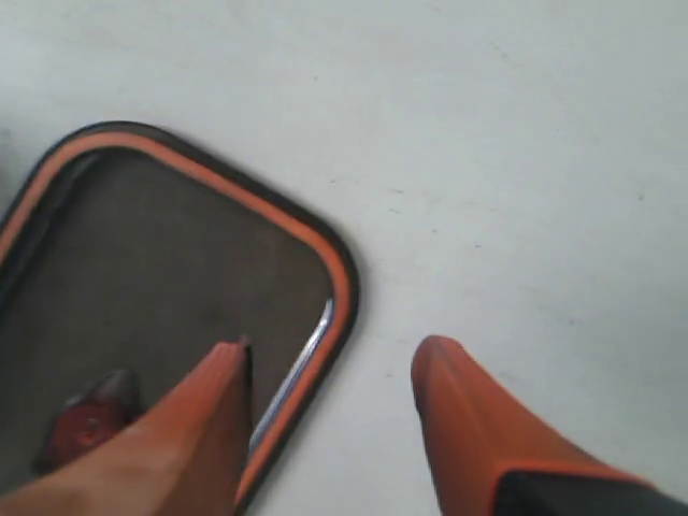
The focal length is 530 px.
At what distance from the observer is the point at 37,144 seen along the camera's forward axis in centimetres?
23.1

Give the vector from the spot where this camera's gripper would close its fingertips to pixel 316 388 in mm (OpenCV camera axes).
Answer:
(-11, 39, 125)

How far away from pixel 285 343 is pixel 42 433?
0.114 metres

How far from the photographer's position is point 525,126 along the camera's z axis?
24.7 centimetres

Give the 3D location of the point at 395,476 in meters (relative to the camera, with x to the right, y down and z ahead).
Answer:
(0.025, 0.114, 0.253)

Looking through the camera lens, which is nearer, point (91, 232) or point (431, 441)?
point (431, 441)

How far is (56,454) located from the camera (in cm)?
23.8

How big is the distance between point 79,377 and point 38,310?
0.114ft

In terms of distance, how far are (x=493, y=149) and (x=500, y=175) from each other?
12 mm

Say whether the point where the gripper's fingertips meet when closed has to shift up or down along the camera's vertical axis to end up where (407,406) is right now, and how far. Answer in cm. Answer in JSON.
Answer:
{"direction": "down", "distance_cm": 4.9}

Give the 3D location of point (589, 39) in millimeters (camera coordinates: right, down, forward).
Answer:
(114, -91, 247)

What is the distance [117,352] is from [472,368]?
0.188 meters

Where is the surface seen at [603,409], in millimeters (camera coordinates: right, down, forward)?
(126, 84, 259)

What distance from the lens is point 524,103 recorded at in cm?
24.7

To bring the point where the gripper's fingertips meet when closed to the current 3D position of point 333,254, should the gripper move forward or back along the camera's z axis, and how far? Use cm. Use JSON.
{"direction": "forward", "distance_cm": 11.7}

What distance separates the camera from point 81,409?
23.6 cm

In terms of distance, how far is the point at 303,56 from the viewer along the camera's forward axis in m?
0.238

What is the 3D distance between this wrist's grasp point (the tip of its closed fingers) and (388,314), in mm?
129

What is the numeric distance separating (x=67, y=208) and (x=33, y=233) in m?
0.018

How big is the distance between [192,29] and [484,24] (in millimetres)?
131

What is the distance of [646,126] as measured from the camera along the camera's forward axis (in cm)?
25.1

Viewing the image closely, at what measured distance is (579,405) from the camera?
0.258 meters

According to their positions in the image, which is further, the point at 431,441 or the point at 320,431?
the point at 320,431

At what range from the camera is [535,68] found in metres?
0.246
